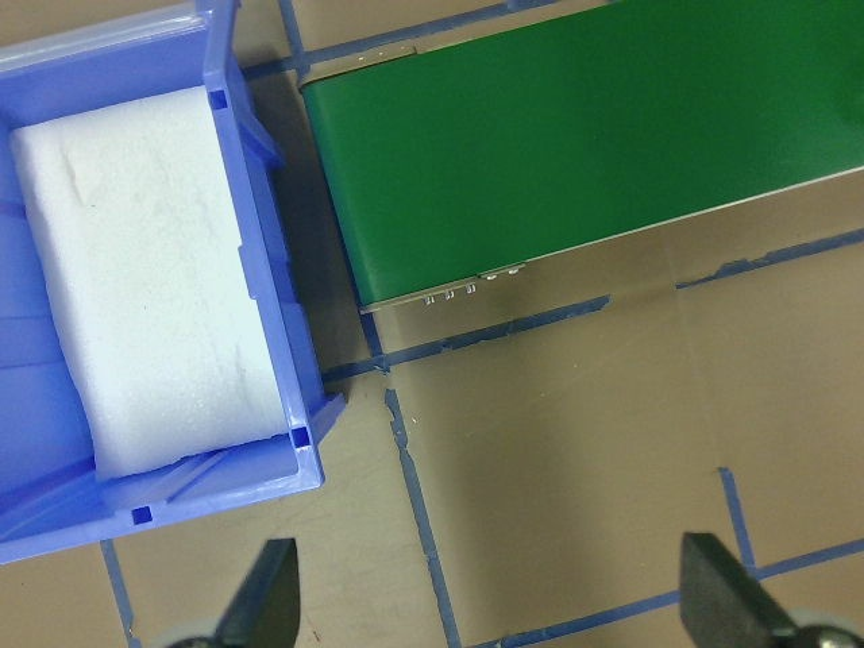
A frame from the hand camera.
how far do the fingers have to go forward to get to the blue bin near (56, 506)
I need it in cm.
About 23.1 cm along the axis.

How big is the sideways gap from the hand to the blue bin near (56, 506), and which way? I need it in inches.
Something like 10.1 in to the left.

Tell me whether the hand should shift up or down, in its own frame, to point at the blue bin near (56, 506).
Go down.

